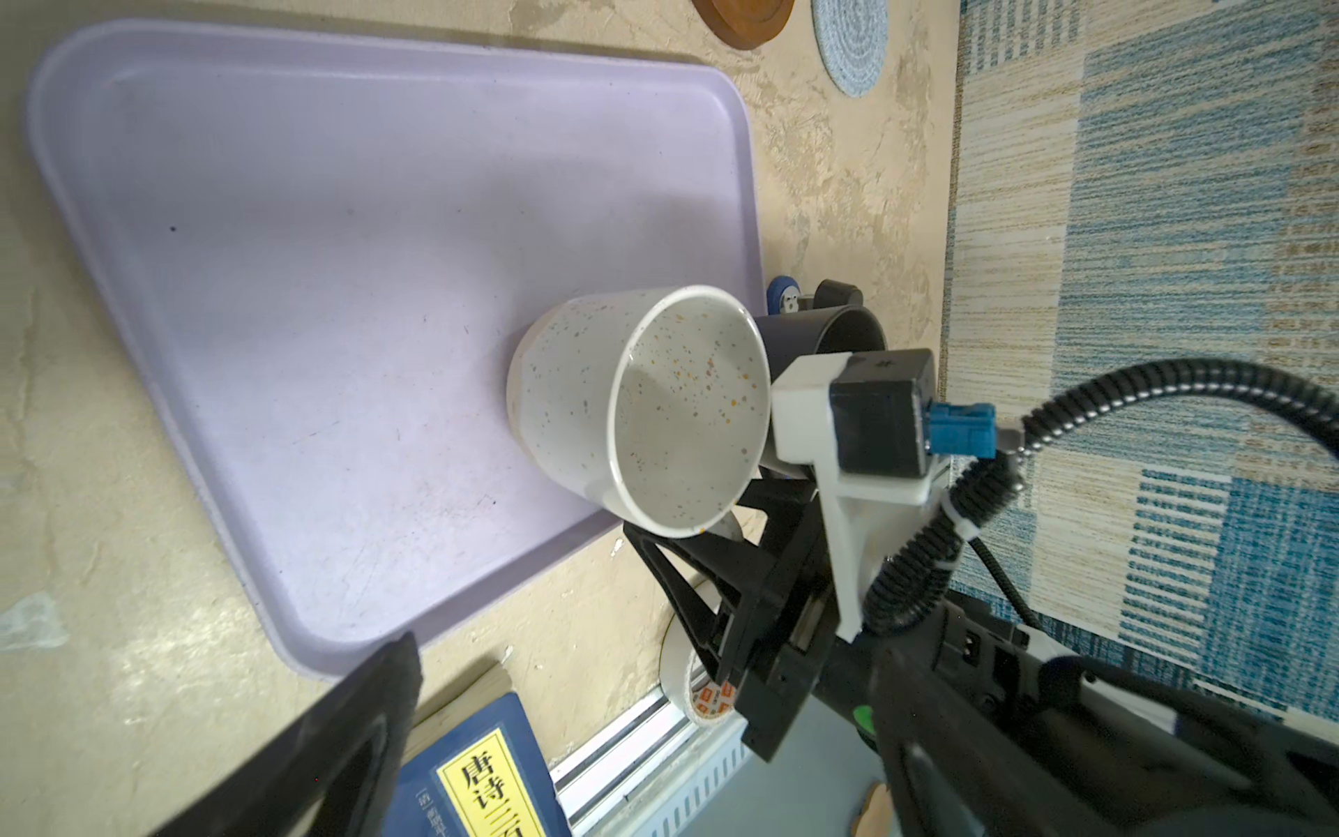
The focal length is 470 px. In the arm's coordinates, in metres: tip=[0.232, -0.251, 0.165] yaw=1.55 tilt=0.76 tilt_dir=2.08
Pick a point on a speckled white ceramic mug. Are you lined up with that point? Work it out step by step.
Speckled white ceramic mug: at (607, 425)
Spot straight below the gripper: (422, 498)
Gap right in the picture ≈ 0.034 m
Gap up in the picture ≈ 0.038 m
Picture right, in the arm's axes = (cos(yaw), sin(yaw)) = (cos(1.55), sin(1.55)) = (0.021, 1.000)
Picture up, in the arm's axes = (-sin(yaw), cos(yaw)) = (-1.000, 0.021)
Move = gap right × picture right + gap up × picture up = 0.034 × (0.021, 1.000) + 0.038 × (-1.000, 0.021) = (-0.037, 0.035) m
Target = tip + move = (0.232, -0.251) + (-0.037, 0.035) = (0.195, -0.216) m
Length of the move = √((-0.037)² + 0.035²) = 0.051 m
Lined up (within 0.02 m)? 0.051 ≥ 0.02, so no
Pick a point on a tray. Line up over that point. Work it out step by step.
Tray: at (332, 204)
Spot straight below the gripper: (422, 498)
Gap right in the picture ≈ -0.028 m
Gap up in the picture ≈ 0.112 m
Picture right, in the arm's axes = (cos(yaw), sin(yaw)) = (cos(1.55), sin(1.55)) = (0.021, 1.000)
Picture up, in the arm's axes = (-sin(yaw), cos(yaw)) = (-1.000, 0.021)
Move = gap right × picture right + gap up × picture up = -0.028 × (0.021, 1.000) + 0.112 × (-1.000, 0.021) = (-0.113, -0.026) m
Target = tip + move = (0.232, -0.251) + (-0.113, -0.026) = (0.119, -0.277) m
Length of the move = √((-0.113)² + (-0.026)²) = 0.116 m
Lined up before the move (within 0.02 m)? 0.116 ≥ 0.02, so no
